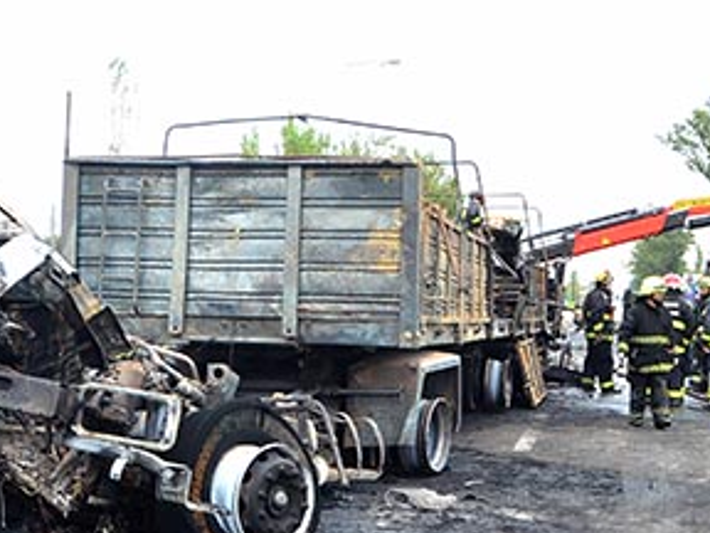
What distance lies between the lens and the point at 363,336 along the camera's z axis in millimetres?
8261

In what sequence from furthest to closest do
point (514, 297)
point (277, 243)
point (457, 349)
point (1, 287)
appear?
1. point (514, 297)
2. point (457, 349)
3. point (277, 243)
4. point (1, 287)

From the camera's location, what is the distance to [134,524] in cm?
675

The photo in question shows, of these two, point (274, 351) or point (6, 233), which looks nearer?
point (6, 233)

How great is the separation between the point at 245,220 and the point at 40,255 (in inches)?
115

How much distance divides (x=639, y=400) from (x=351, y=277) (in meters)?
6.40

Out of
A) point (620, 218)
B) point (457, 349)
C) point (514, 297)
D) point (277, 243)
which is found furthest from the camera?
point (620, 218)

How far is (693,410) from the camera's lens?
16001 millimetres

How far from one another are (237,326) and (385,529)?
182cm

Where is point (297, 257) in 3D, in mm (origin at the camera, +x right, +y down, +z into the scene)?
(-389, -53, 8349)

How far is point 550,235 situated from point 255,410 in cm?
1067

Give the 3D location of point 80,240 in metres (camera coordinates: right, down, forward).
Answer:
(-1.93, -0.17, 8.80)

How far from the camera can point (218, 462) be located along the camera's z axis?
6.32 metres

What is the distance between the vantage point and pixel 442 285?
9267mm

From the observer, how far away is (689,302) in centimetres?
1732

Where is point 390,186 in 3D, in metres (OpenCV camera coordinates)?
(0.24, -0.53, 8.23)

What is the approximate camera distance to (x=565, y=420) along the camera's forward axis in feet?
46.9

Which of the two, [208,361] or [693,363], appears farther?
[693,363]

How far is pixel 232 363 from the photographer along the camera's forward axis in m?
9.14

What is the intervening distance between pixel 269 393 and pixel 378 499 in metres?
1.12

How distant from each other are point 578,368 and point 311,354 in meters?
12.6

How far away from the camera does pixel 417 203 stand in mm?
8169

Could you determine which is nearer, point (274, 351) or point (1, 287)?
point (1, 287)
